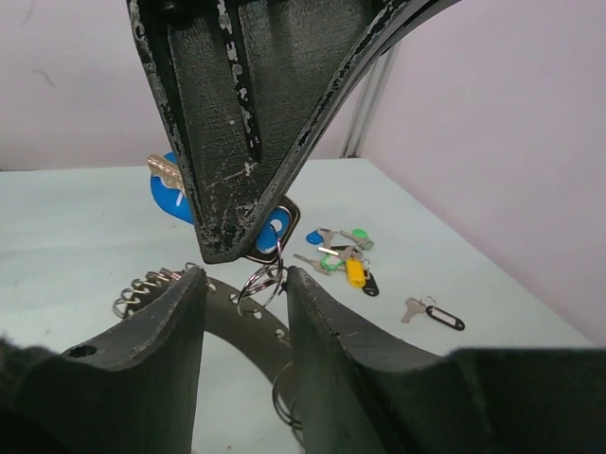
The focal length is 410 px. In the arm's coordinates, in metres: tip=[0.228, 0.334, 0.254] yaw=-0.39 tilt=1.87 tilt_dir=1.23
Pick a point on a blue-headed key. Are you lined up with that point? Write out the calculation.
Blue-headed key: at (168, 189)
Where the gripper would land if lowered vertically: (246, 275)
Gap right in the image ≈ -0.031 m
Gap up in the image ≈ 0.004 m
Image right, in the arm's axes = (cos(yaw), sin(yaw)) = (cos(-0.39), sin(-0.39)) = (0.925, -0.380)
Image up, in the arm's axes = (-sin(yaw), cos(yaw)) = (0.380, 0.925)
Move = gap right * image right + gap up * image up = -0.031 * (0.925, -0.380) + 0.004 * (0.380, 0.925) = (-0.027, 0.015) m
Target = tip + move = (0.228, 0.334) + (-0.027, 0.015) = (0.201, 0.349) m
Length of the move = sqrt((-0.027)^2 + 0.015^2) = 0.031 m
Lined up (within 0.02 m)? 0.031 >= 0.02, so no
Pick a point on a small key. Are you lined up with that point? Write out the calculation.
Small key: at (416, 307)
Where the gripper would land if lowered vertically: (246, 275)
Gap right in the image ≈ 0.257 m
Gap up in the image ≈ 0.261 m, ignoring height (the point only appears below the landing spot because of the viewpoint)
Image right, in the arm's axes = (cos(yaw), sin(yaw)) = (cos(-0.39), sin(-0.39)) = (0.925, -0.380)
Image up, in the arm's axes = (-sin(yaw), cos(yaw)) = (0.380, 0.925)
Move = gap right * image right + gap up * image up = 0.257 * (0.925, -0.380) + 0.261 * (0.380, 0.925) = (0.337, 0.144) m
Target = tip + move = (0.228, 0.334) + (0.337, 0.144) = (0.565, 0.478) m
Length of the move = sqrt(0.337^2 + 0.144^2) = 0.366 m
Lined up (within 0.02 m)? 0.366 >= 0.02, so no
